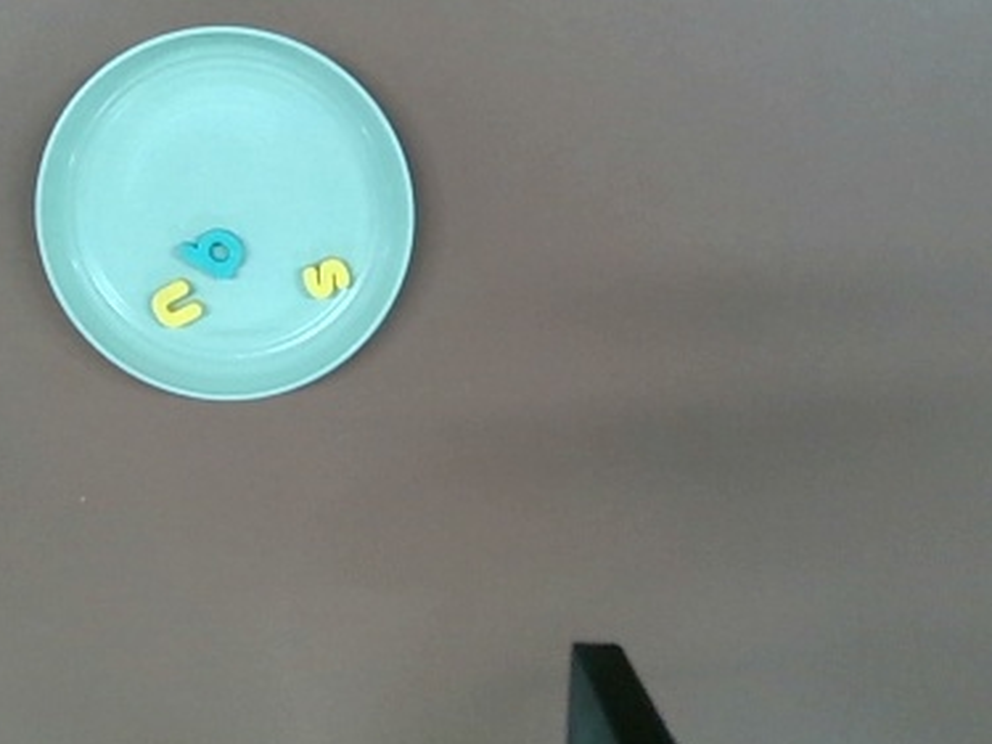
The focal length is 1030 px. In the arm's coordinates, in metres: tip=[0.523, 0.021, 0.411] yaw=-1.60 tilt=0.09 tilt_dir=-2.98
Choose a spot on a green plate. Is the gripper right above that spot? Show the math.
Green plate: at (189, 146)
Where the gripper would land: (305, 249)
Offset right in the image: about -0.061 m
Offset up in the image: about 0.057 m
Image right, in the arm's axes = (cos(yaw), sin(yaw)) = (cos(-1.60), sin(-1.60)) = (-0.029, -1.000)
Image up, in the arm's axes = (-sin(yaw), cos(yaw)) = (1.000, -0.029)
Move = offset right * image right + offset up * image up = -0.061 * (-0.029, -1.000) + 0.057 * (1.000, -0.029) = (0.059, 0.059) m
Goal = tip + move = (0.523, 0.021) + (0.059, 0.059) = (0.582, 0.080) m
Length of the move = sqrt(0.059^2 + 0.059^2) = 0.083 m
Lined up (within 0.02 m)? 0.083 >= 0.02, so no
